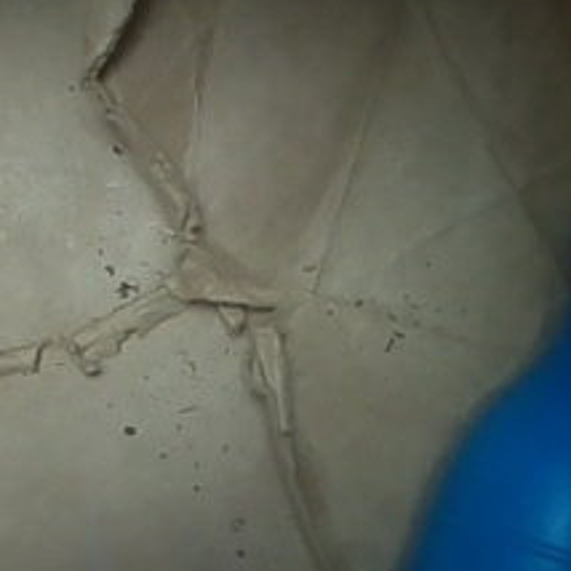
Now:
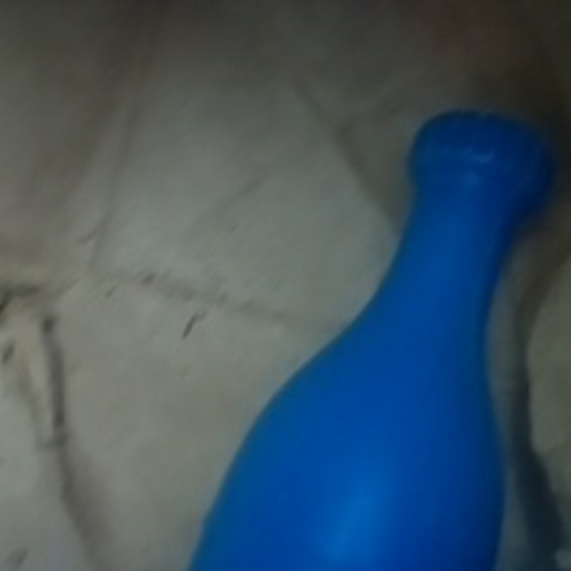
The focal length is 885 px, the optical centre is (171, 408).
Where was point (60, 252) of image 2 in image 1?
[287, 277]
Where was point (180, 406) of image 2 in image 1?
[379, 409]
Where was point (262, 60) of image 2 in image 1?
[463, 128]
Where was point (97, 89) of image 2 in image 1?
[326, 144]
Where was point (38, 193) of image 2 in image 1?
[273, 227]
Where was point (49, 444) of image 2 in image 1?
[270, 433]
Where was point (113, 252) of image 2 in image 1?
[331, 279]
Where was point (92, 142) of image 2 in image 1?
[319, 188]
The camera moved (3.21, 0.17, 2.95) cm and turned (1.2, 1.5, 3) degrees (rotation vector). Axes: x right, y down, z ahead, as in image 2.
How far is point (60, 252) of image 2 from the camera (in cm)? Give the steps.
Match in image 1: (287, 277)
Lens distortion: small
With the camera's turn undone = (287, 277) rotated by (-1.2, -1.5, -3) degrees = (257, 291)
Shift in x = 257 - 60 = 197 px
Pixels from centre = 257 - 171 = 86 px
Depth = (focal length × move right - pixels from centre × move ahead) / shift = (885 × 3.21 - 86 × 2.95) / 197 = (2840.85 - 253.7) / 197 = 2587.15 / 197 = 13.1 cm
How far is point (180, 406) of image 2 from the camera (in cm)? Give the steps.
Match in image 1: (379, 409)
Lens distortion: small
With the camera's turn undone = (379, 409) rotated by (-1.2, -1.5, -3) degrees = (355, 417)
Shift in x = 355 - 180 = 175 px
Pixels from centre = 355 - 171 = 184 px
Depth = (focal length × move right - pixels from centre × move ahead) / shift = (885 × 3.21 - 184 × 2.95) / 175 = (2840.85 - 542.8) / 175 = 2298.05 / 175 = 13.1 cm
